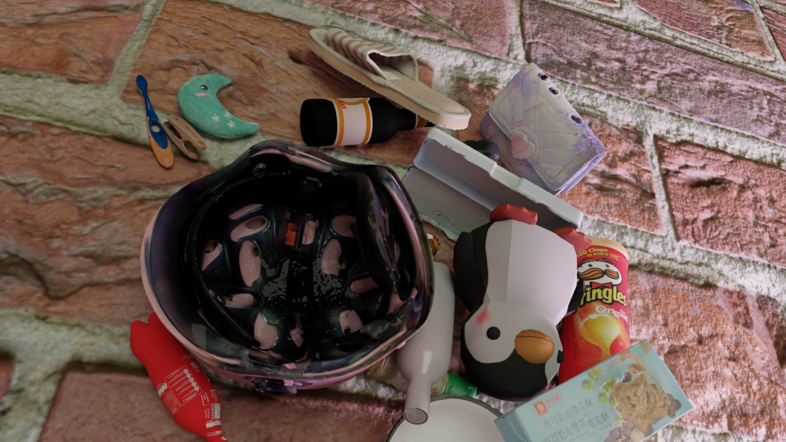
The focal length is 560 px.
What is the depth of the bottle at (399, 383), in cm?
57.9
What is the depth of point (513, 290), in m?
0.534
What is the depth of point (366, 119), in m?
0.707
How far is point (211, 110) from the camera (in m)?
0.674
